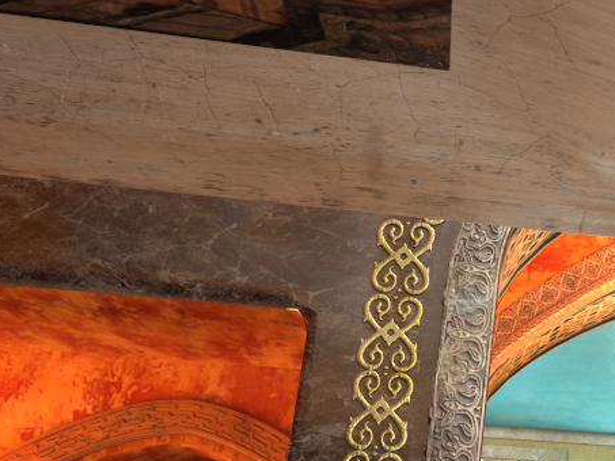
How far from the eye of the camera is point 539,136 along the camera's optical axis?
2786 millimetres

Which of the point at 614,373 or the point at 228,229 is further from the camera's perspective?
the point at 614,373

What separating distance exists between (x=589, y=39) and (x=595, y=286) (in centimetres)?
625

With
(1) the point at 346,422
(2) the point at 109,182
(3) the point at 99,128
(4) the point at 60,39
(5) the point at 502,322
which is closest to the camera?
(4) the point at 60,39

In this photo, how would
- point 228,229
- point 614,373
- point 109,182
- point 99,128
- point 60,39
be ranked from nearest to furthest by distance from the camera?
point 60,39 → point 99,128 → point 109,182 → point 228,229 → point 614,373

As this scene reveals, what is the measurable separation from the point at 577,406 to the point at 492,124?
12.0 meters

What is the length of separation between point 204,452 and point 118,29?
19.5 feet

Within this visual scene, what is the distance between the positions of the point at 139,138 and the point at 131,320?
2.74m

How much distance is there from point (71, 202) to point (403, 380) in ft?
5.19

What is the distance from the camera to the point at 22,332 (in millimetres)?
6156

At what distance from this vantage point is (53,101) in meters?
3.00

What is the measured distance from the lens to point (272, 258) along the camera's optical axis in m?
5.32

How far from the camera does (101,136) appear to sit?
3099 millimetres

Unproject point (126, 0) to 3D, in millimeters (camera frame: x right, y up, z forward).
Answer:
(-349, 466, 2658)

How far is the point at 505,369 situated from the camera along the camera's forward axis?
8.81m

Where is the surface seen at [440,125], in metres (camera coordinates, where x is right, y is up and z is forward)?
(0.30, 0.25, 2.83)

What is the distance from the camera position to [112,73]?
9.52 feet

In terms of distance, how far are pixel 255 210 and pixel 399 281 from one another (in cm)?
69

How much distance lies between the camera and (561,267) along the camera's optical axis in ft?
27.8

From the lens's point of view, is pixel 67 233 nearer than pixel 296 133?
No

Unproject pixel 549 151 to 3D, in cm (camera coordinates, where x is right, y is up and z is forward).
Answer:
(56, 20, 283)

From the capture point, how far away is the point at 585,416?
579 inches

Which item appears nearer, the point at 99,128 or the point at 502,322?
the point at 99,128
